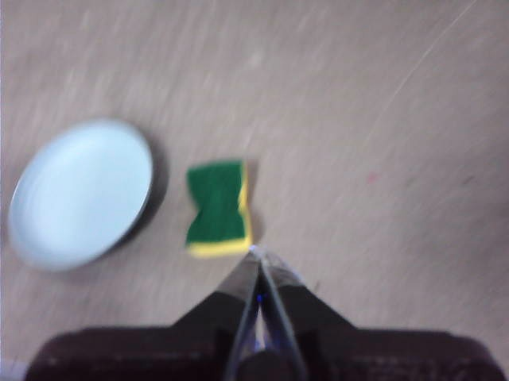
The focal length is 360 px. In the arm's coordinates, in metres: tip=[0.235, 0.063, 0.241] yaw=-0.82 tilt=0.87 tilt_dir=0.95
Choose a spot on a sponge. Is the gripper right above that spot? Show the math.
Sponge: pixel (218, 206)
Where the gripper would land: (315, 329)
Error right in the image ≈ -0.091 m
Error up in the image ≈ 0.118 m
Image right, in the arm's axes = (cos(yaw), sin(yaw)) = (cos(-0.82), sin(-0.82)) = (0.682, -0.731)
Image up, in the arm's axes = (-sin(yaw), cos(yaw)) = (0.731, 0.682)
Move = error right · image right + error up · image up = -0.091 · (0.682, -0.731) + 0.118 · (0.731, 0.682) = (0.024, 0.147) m
Goal = tip + move = (0.235, 0.063) + (0.024, 0.147) = (0.259, 0.210) m
Length of the move = √(0.024² + 0.147²) = 0.149 m
Lined up (within 0.02 m)? 0.149 ≥ 0.02, so no
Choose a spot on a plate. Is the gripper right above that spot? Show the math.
Plate: pixel (80, 190)
Where the gripper would land: (315, 329)
Error right in the image ≈ -0.294 m
Error up in the image ≈ 0.173 m
Image right, in the arm's axes = (cos(yaw), sin(yaw)) = (cos(-0.82), sin(-0.82)) = (0.682, -0.731)
Image up, in the arm's axes = (-sin(yaw), cos(yaw)) = (0.731, 0.682)
Move = error right · image right + error up · image up = -0.294 · (0.682, -0.731) + 0.173 · (0.731, 0.682) = (-0.074, 0.333) m
Goal = tip + move = (0.235, 0.063) + (-0.074, 0.333) = (0.161, 0.396) m
Length of the move = √((-0.074)² + 0.333²) = 0.341 m
Lined up (within 0.02 m)? 0.341 ≥ 0.02, so no
